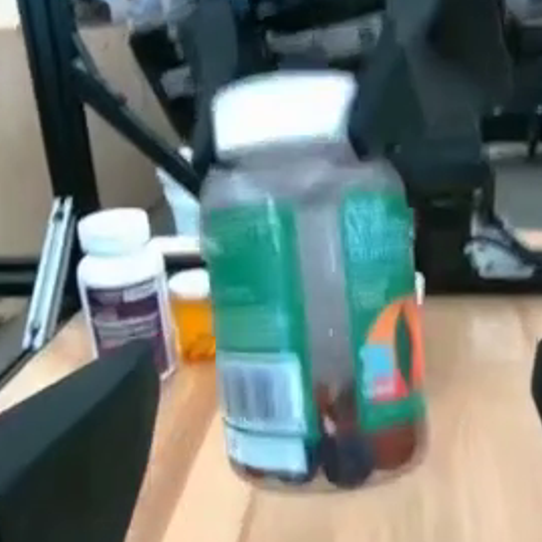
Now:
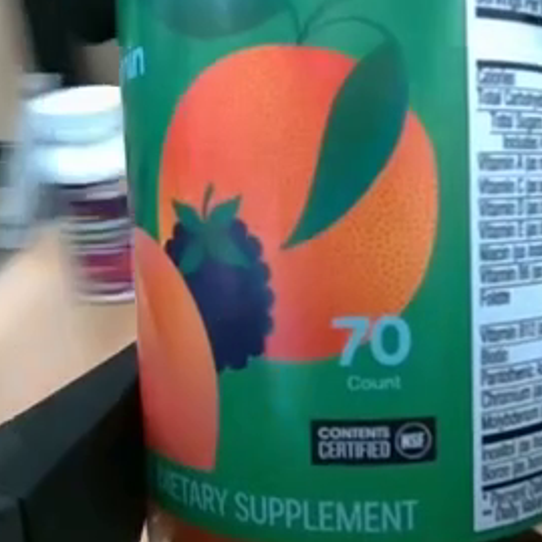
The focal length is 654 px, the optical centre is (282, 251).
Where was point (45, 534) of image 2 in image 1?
on the gripper
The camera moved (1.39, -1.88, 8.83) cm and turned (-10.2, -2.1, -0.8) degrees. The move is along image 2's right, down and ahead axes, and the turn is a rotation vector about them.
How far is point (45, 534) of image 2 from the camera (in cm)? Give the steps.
In image 1: it moves with the camera, so can't triangulate
Depth by eye ≈ 6.2 cm
